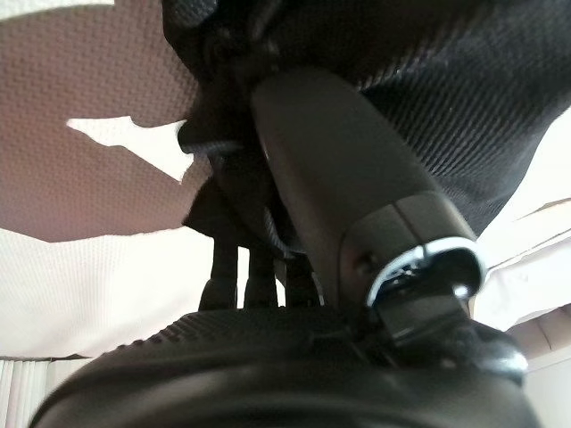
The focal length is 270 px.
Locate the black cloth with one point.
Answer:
[429,80]

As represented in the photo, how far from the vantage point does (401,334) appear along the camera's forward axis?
0.154ft
